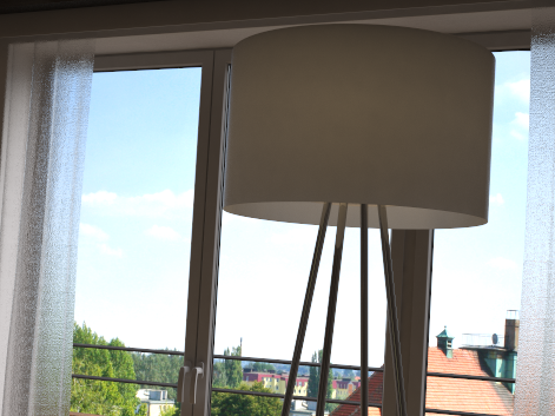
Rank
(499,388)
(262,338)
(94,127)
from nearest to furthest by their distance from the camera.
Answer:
(499,388) → (262,338) → (94,127)

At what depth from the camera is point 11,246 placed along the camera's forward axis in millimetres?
4008

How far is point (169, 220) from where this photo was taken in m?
4.04

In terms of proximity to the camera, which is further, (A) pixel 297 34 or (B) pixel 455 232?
(B) pixel 455 232

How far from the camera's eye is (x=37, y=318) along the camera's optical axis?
386 centimetres

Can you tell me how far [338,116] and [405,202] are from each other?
168 millimetres

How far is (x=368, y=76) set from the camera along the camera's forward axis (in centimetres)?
162

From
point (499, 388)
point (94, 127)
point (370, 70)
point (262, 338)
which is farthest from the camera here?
point (94, 127)

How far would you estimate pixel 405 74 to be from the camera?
63.9 inches

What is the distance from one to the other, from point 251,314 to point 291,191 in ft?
7.45

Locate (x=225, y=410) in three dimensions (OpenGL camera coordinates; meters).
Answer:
(-0.19, -0.76, -3.86)

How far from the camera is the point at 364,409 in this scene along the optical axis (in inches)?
74.2

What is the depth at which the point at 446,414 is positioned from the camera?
353 centimetres

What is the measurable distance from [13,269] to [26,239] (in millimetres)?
154

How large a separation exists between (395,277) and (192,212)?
85cm

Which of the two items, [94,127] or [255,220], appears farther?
[94,127]

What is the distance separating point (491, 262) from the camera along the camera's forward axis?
11.6ft

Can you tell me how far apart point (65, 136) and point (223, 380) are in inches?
43.3

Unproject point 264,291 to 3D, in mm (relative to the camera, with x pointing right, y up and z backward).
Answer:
(-48, -309, -3846)

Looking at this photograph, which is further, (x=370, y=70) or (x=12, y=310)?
(x=12, y=310)

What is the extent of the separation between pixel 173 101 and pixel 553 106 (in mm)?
1516

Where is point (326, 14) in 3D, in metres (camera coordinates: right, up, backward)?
(0.17, 0.66, -3.61)

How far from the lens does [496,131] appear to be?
11.7 ft
